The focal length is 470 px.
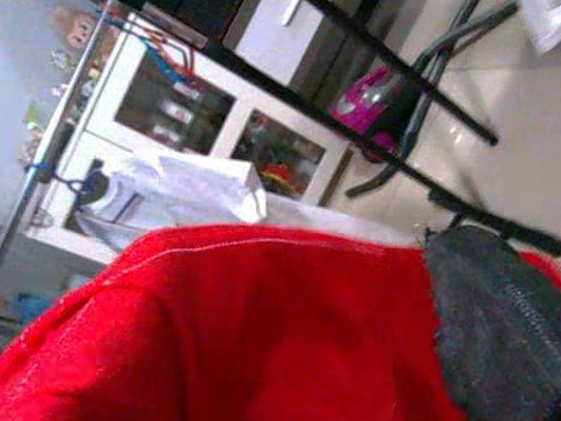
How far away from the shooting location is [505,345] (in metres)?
0.064

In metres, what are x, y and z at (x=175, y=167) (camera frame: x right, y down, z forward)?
(-0.160, -0.065, 0.707)

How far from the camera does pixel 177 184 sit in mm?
733

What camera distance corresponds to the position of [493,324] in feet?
0.221

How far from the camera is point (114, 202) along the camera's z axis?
31.36 inches

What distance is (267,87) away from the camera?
2.639 ft

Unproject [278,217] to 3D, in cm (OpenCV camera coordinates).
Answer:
(-0.5, 1.2, 79.9)

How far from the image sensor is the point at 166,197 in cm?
76.2

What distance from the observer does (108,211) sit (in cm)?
82.0

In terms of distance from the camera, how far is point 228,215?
0.780 metres

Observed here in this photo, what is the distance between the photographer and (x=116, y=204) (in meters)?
0.801
